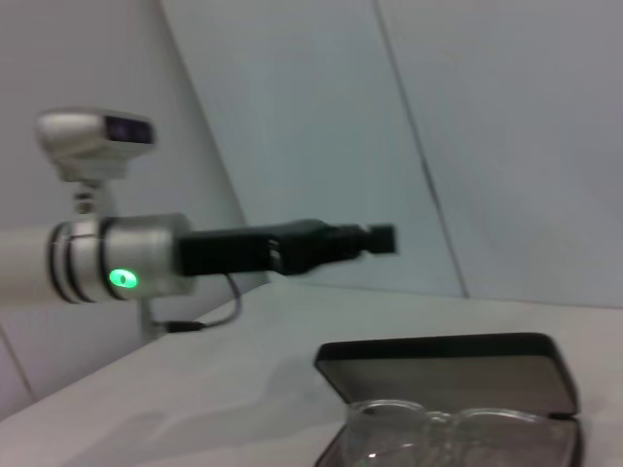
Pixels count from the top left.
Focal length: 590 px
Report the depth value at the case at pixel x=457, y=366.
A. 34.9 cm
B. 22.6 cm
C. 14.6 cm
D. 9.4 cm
A.
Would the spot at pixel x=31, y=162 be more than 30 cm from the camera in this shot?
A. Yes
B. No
A.
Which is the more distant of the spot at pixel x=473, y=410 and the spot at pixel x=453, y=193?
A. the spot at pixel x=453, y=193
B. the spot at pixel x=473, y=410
A.
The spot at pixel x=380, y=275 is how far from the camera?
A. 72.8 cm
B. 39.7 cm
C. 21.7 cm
A.
